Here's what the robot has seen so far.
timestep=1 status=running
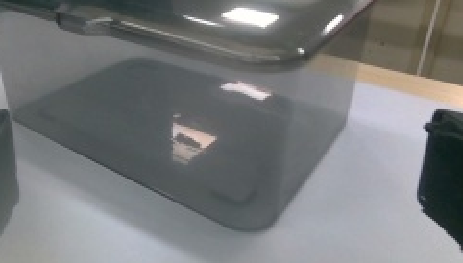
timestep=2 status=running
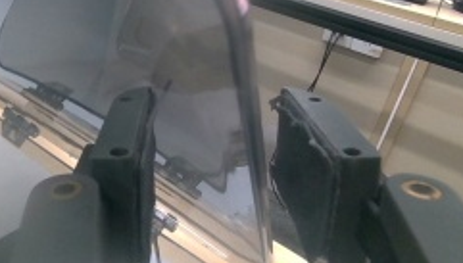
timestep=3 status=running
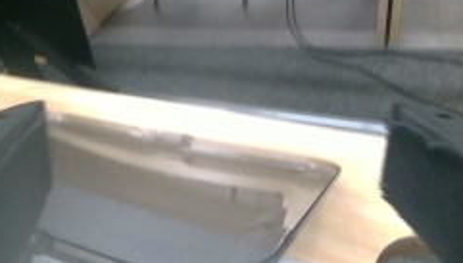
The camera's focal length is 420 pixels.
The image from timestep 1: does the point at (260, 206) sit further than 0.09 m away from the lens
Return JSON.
{"value": true}
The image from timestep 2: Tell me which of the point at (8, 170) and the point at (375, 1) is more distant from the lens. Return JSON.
{"value": "point at (375, 1)"}
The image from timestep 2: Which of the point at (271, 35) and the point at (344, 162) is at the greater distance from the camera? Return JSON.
{"value": "point at (271, 35)"}
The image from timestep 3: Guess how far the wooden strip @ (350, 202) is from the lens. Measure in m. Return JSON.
{"value_m": 0.240}
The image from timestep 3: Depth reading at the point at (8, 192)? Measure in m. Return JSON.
{"value_m": 0.073}
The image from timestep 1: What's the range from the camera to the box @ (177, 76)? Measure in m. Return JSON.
{"value_m": 0.201}
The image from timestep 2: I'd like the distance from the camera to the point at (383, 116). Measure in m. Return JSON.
{"value_m": 1.312}
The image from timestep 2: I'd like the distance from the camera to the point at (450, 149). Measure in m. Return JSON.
{"value_m": 1.273}
